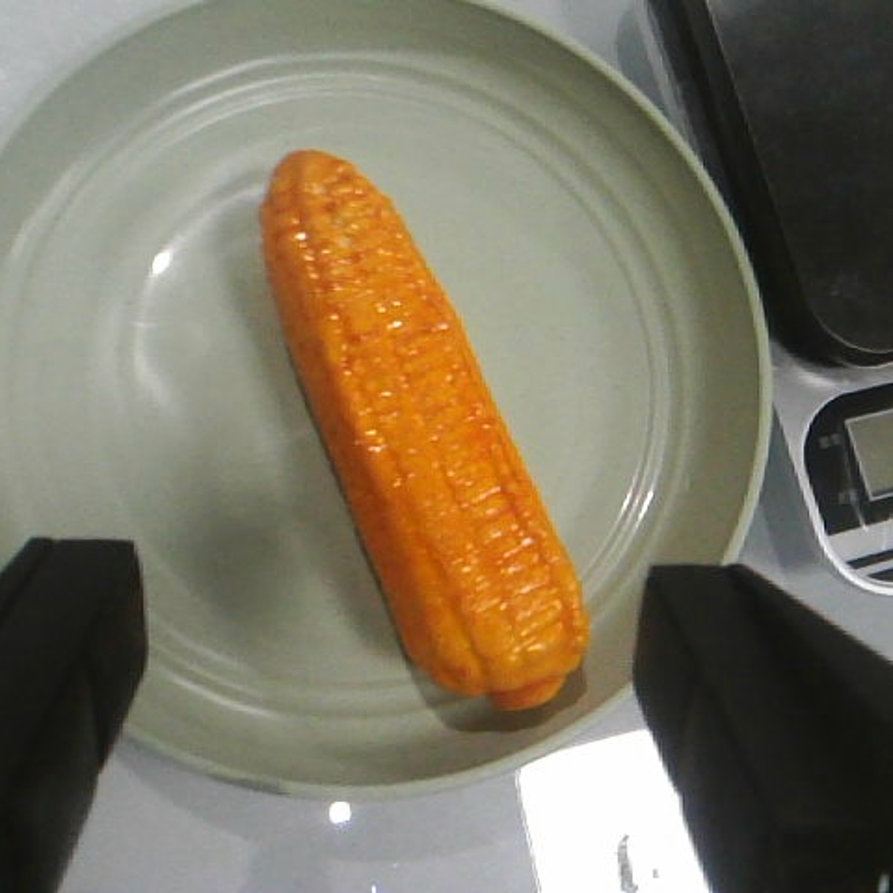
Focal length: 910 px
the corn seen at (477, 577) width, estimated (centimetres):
3.8
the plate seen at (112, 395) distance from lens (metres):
0.221
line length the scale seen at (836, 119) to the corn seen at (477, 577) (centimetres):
15.7
